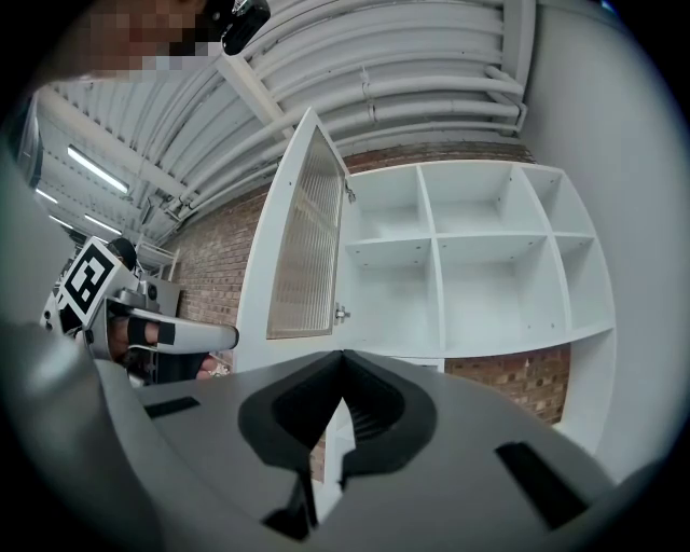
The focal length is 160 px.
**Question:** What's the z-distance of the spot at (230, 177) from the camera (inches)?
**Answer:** 47.8 inches

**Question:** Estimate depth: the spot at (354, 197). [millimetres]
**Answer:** 599 millimetres

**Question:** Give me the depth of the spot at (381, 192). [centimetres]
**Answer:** 66.5 centimetres

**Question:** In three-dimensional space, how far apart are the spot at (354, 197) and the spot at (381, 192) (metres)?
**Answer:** 0.152 metres

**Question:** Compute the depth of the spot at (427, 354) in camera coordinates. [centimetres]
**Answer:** 33.5 centimetres

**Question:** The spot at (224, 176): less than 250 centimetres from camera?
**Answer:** Yes

